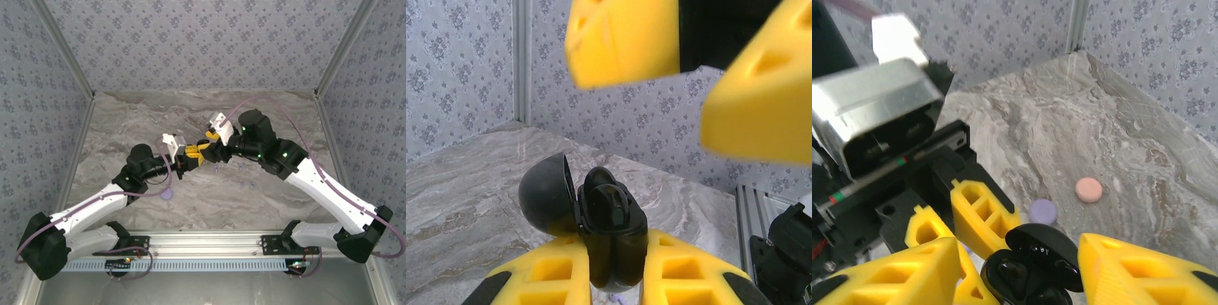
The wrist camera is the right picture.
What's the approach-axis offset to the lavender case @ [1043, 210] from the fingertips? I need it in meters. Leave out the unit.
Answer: 0.279
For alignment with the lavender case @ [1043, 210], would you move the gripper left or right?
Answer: right
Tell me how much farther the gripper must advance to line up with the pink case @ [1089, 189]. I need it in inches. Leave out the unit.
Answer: 12.4
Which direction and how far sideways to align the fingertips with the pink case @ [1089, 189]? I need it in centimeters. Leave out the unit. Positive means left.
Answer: -13.3
